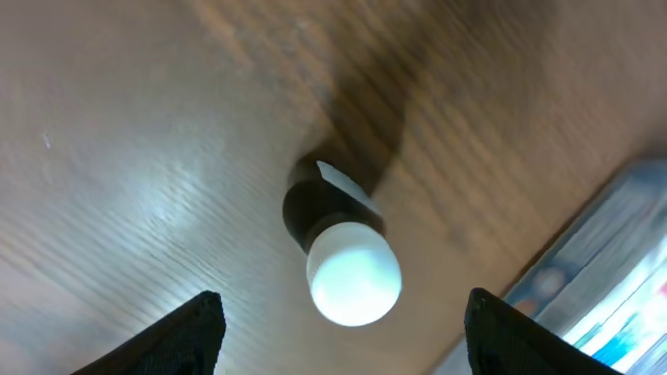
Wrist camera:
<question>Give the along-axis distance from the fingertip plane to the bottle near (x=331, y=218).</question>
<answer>Looks like 4.1 centimeters.</answer>
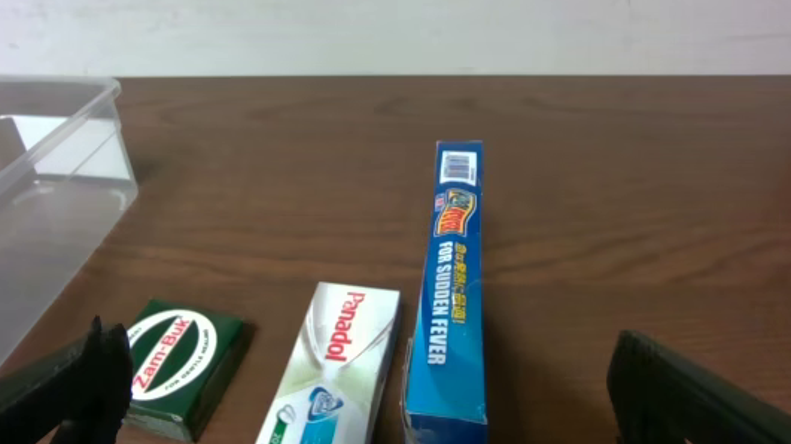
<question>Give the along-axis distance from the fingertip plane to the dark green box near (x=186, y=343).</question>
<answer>Looks like 12.8 centimeters.</answer>
